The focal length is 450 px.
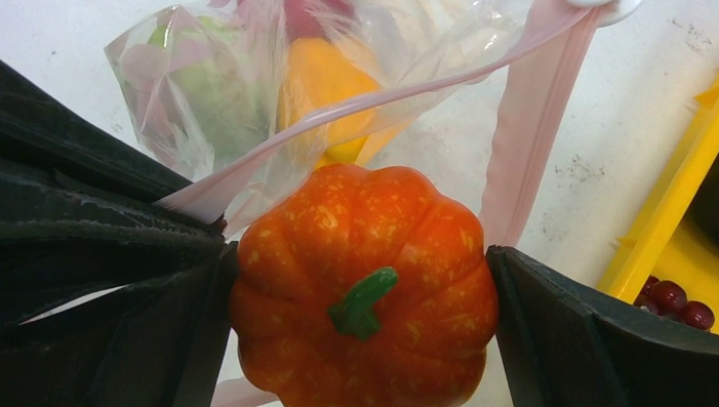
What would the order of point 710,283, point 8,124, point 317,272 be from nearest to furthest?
1. point 8,124
2. point 317,272
3. point 710,283

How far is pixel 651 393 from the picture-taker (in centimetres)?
6.3

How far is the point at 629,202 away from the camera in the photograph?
330 millimetres

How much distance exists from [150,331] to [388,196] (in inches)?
2.46

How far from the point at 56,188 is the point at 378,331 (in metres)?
0.078

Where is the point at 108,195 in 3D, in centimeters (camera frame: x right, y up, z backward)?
(-4.5, 0.1, -8.1)

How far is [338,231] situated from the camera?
112mm

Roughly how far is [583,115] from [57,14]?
1.432ft

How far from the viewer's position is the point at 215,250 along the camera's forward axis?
4.38 inches

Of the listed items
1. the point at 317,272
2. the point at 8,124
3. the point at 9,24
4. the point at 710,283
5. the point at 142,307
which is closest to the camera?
the point at 8,124

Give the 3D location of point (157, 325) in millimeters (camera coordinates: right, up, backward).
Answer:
(-42, -25, -94)

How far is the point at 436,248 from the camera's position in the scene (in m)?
0.113

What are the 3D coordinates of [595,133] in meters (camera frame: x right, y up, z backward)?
(0.182, 0.054, -0.336)

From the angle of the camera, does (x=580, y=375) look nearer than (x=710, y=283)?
Yes

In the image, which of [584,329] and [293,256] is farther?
[293,256]

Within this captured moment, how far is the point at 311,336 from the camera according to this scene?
0.119 meters

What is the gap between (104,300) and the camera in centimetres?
9.3

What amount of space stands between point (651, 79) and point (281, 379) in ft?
1.187

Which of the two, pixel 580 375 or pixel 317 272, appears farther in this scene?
pixel 317 272

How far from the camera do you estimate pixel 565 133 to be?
338 mm

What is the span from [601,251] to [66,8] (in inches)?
18.62

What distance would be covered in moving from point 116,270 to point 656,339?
97 millimetres

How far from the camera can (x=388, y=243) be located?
0.367 feet
